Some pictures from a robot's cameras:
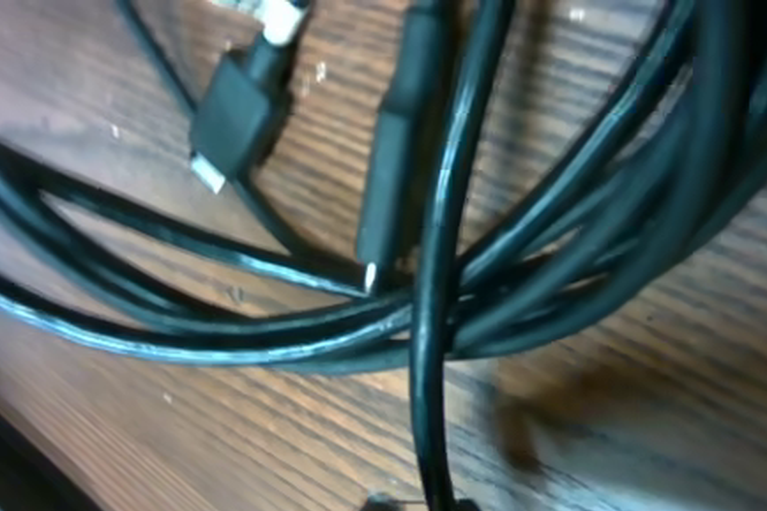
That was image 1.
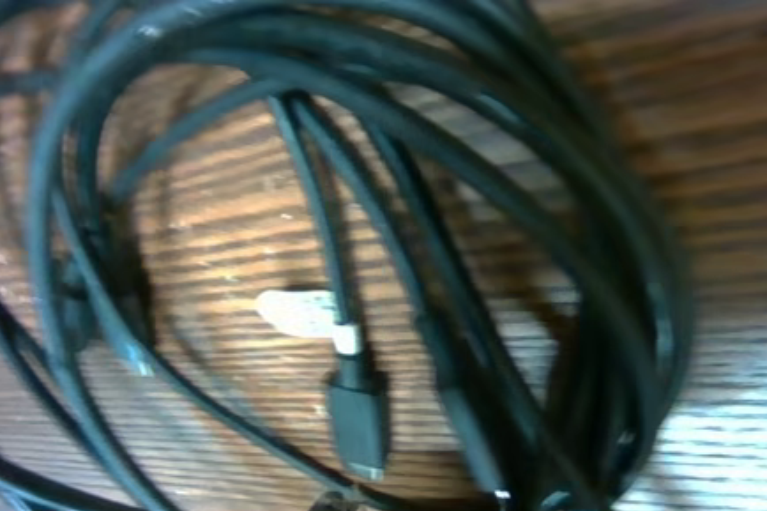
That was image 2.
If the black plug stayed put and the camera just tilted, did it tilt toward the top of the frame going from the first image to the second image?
yes
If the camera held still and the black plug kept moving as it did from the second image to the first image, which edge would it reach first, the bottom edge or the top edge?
the top edge
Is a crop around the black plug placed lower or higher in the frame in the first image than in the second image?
higher
